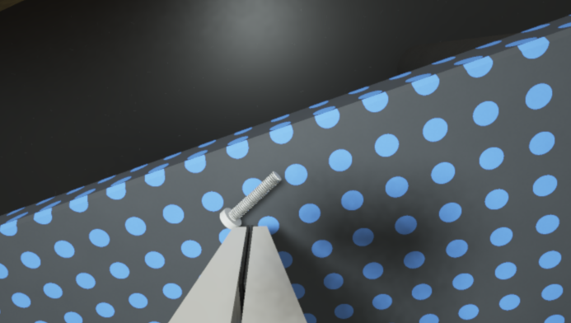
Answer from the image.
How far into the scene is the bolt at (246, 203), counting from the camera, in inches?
4.9 in
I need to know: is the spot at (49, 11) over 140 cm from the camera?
no
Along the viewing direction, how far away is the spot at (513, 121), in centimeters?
12.3 cm
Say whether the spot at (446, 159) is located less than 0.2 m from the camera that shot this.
yes
